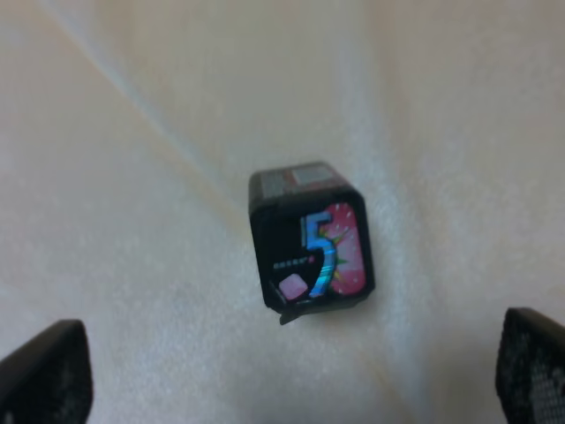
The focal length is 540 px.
(1) What's the distance from my viewpoint to the surface at 395,208 in cm?
Solution: 27.2 cm.
(2) Please verify whether the lens is less than 19 cm from the surface at 282,119.
Solution: No.
(3) What is the distance between the surface at 282,119 and the surface at 395,208, measured point to point in cm?
Solution: 7.3 cm.
(4) please estimate depth for the surface at 199,114
[cm]
Solution: 25.4 cm.
